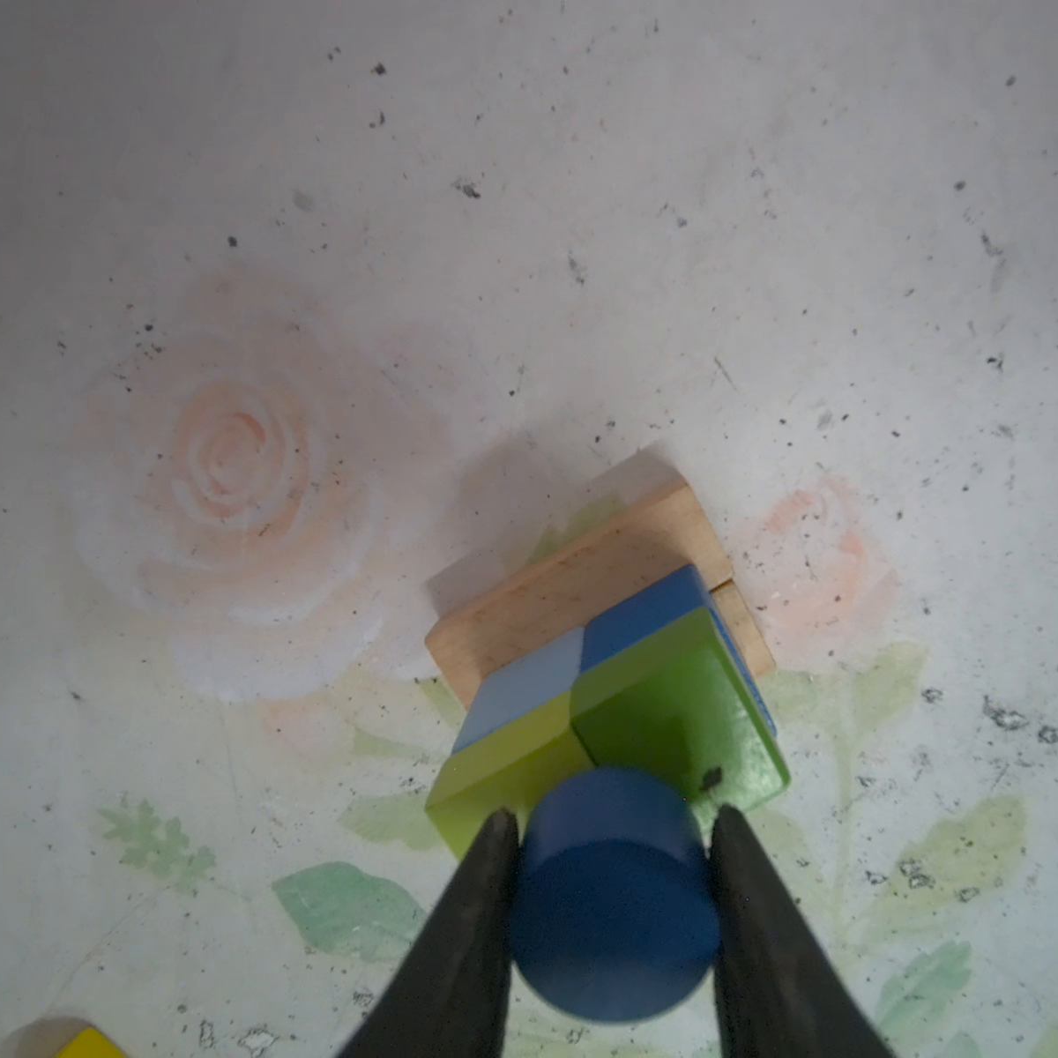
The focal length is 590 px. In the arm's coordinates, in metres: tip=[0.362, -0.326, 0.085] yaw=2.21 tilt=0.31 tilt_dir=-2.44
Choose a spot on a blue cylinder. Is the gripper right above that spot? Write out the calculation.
Blue cylinder: pixel (611, 903)
Going straight down, the gripper lands at: (611, 853)
Gap right in the picture ≈ 0.000 m
Gap up in the picture ≈ 0.002 m
Picture right, in the arm's axes = (cos(yaw), sin(yaw)) = (cos(2.21), sin(2.21)) = (-0.597, 0.803)
Picture up, in the arm's axes = (-sin(yaw), cos(yaw)) = (-0.803, -0.597)
Move = gap right × picture right + gap up × picture up = 0.000 × (-0.597, 0.803) + 0.002 × (-0.803, -0.597) = (-0.002, -0.001) m
Target = tip + move = (0.362, -0.326) + (-0.002, -0.001) = (0.360, -0.327) m
Distance to move = √((-0.002)² + (-0.001)²) = 0.002 m
Lined up (within 0.02 m)? 0.002 < 0.02, so yes
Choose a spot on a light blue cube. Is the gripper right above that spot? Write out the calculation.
Light blue cube: pixel (525, 692)
Going straight down, the gripper lands at: (611, 853)
Gap right in the picture ≈ -0.019 m
Gap up in the picture ≈ 0.010 m
Picture right, in the arm's axes = (cos(yaw), sin(yaw)) = (cos(2.21), sin(2.21)) = (-0.597, 0.803)
Picture up, in the arm's axes = (-sin(yaw), cos(yaw)) = (-0.803, -0.597)
Move = gap right × picture right + gap up × picture up = -0.019 × (-0.597, 0.803) + 0.010 × (-0.803, -0.597) = (0.003, -0.021) m
Target = tip + move = (0.362, -0.326) + (0.003, -0.021) = (0.365, -0.347) m
Distance to move = √(0.003² + (-0.021)²) = 0.021 m
Lined up (within 0.02 m)? 0.021 ≥ 0.02, so no
